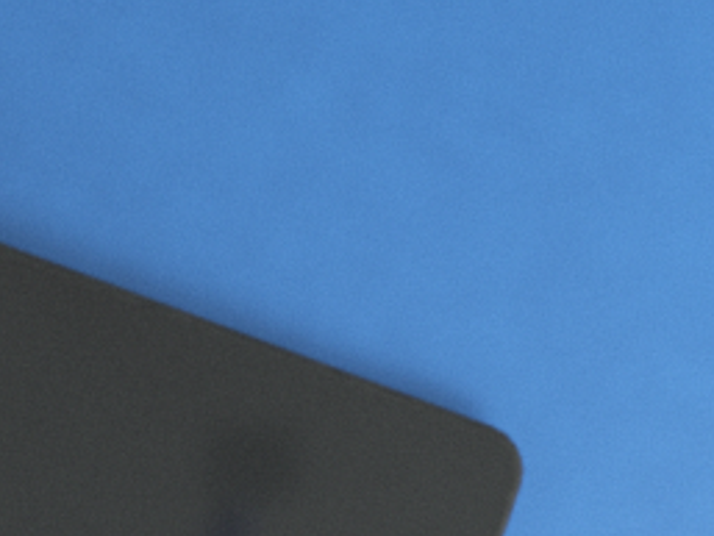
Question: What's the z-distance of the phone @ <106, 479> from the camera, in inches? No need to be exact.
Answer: 8 inches

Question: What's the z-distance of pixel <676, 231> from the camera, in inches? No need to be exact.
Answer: 9 inches

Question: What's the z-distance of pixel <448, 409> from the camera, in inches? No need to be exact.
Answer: 9 inches

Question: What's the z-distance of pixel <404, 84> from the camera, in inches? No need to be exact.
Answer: 9 inches

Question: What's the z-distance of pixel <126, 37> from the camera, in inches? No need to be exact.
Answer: 9 inches

